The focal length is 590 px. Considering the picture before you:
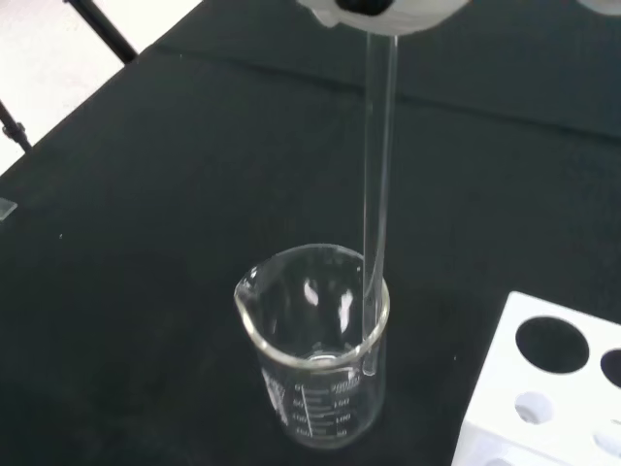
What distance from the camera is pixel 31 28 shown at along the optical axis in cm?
205.8

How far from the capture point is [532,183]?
0.439 meters

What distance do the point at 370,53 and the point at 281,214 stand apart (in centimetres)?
20.7

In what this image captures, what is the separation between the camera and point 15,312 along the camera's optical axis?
1.313ft

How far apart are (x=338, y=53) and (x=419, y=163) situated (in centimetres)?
17.4

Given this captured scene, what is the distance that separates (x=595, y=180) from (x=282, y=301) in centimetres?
26.9

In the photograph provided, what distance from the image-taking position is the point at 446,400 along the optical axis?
33.3 centimetres

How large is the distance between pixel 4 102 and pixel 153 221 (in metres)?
1.597

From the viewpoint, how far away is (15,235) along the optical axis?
448 mm

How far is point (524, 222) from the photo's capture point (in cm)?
41.4

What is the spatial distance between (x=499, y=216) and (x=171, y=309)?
0.772ft

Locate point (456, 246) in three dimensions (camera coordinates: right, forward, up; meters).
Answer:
(0.098, 0.405, -0.008)

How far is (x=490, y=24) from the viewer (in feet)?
1.919

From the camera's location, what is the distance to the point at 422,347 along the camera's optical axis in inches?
14.05

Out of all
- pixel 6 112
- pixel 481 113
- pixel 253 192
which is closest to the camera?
pixel 253 192

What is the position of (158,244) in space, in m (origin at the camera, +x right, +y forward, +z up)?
(-0.112, 0.430, -0.007)

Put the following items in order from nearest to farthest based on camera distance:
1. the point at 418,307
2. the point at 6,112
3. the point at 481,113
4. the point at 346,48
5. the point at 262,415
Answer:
the point at 262,415
the point at 418,307
the point at 481,113
the point at 346,48
the point at 6,112

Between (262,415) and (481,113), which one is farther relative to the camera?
(481,113)

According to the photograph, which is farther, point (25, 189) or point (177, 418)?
point (25, 189)

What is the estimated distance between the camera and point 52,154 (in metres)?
0.509

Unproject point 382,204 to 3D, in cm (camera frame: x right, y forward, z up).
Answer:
(5.0, 43.0, 2.2)

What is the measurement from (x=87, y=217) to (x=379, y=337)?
28.6 cm

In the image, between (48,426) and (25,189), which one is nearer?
(48,426)
